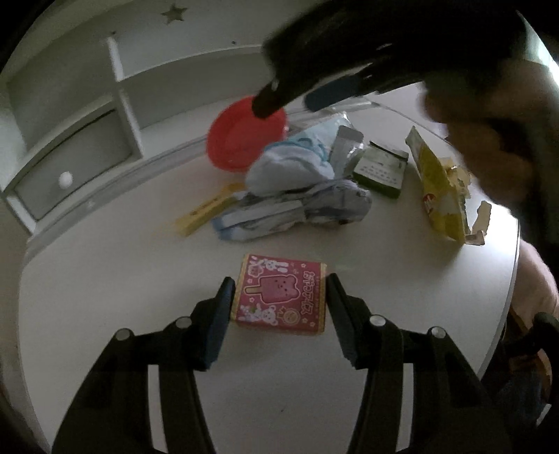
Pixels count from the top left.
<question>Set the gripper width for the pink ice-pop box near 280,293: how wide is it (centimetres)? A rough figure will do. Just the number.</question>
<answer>5</answer>
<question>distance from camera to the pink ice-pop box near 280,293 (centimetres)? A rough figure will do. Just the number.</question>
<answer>11</answer>
